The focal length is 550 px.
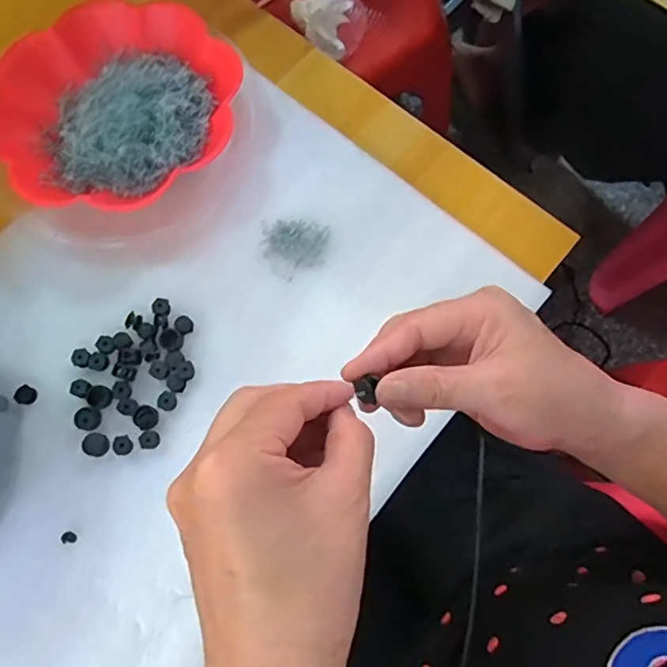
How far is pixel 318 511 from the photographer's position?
208mm

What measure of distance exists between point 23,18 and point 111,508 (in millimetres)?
604

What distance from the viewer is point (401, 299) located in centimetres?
46.9

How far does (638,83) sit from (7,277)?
0.666m

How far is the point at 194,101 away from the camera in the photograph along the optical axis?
0.472 m

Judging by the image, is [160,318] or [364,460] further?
[160,318]

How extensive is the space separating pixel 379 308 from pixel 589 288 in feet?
2.250

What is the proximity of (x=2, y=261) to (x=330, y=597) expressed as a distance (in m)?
0.432

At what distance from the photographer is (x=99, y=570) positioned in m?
0.411

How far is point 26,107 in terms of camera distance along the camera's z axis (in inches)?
19.10

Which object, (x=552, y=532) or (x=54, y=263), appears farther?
(x=54, y=263)

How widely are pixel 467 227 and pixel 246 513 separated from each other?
34.8 cm

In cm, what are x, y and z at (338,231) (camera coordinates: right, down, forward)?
(0.4, -8.8, 47.4)

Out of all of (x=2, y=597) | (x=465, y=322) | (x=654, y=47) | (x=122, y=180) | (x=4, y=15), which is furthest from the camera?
(x=4, y=15)

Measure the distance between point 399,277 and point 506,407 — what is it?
0.218 meters

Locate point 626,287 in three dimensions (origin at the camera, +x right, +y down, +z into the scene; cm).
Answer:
(49.0, -7.7, 92.3)

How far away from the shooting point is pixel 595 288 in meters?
0.991

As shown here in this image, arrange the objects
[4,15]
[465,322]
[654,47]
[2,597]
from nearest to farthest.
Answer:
[465,322]
[2,597]
[654,47]
[4,15]

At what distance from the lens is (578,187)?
0.983 metres

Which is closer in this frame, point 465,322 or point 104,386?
point 465,322

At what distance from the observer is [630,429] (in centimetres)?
28.8

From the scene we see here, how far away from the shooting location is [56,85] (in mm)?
504

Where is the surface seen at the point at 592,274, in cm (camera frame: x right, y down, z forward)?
(47.5, -10.8, 101.1)
